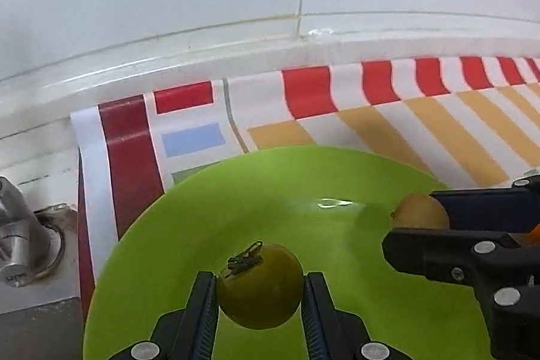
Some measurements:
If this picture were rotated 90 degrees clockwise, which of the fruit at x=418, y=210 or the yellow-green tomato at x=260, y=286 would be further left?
The yellow-green tomato.
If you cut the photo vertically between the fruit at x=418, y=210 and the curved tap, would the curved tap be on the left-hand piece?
Yes.
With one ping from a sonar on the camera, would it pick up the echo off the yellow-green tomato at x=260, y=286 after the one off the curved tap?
No.
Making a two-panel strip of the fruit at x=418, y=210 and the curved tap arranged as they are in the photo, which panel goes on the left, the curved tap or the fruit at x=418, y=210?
The curved tap.
